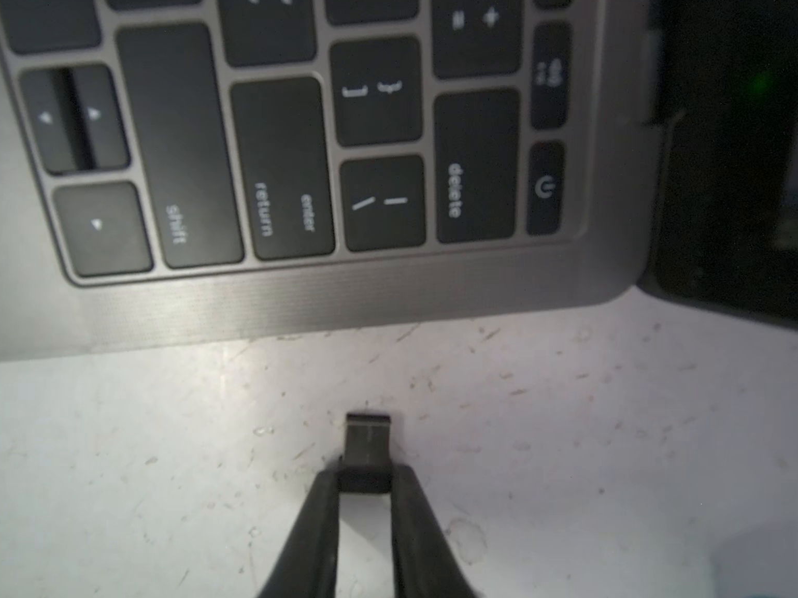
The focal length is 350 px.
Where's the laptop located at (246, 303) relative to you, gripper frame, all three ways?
Left: 2.5 centimeters; up: 5.2 centimeters; forward: 0.3 centimeters
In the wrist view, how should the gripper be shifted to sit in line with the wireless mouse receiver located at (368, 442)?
Right: 0.1 centimeters; up: 1.2 centimeters
